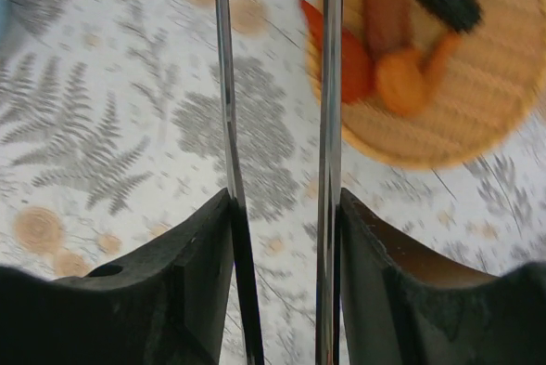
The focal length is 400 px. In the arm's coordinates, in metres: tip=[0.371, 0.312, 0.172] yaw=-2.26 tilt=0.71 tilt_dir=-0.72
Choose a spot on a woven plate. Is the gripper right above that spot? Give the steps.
Woven plate: pixel (500, 65)
Where the gripper would land: (280, 135)
Error right in the picture ≈ 0.162 m
Error up in the picture ≈ 0.053 m
Picture right, in the arm's axes = (cos(yaw), sin(yaw)) = (cos(-2.26), sin(-2.26)) = (-0.636, -0.772)
Picture up, in the arm's axes = (-sin(yaw), cos(yaw)) = (0.772, -0.636)
Move = error right * picture right + error up * picture up = 0.162 * (-0.636, -0.772) + 0.053 * (0.772, -0.636) = (-0.062, -0.159) m
Target = tip + move = (0.371, 0.312) + (-0.062, -0.159) = (0.309, 0.153) m
Length of the move = sqrt((-0.062)^2 + (-0.159)^2) = 0.171 m
Lined up (within 0.02 m)? 0.171 >= 0.02, so no
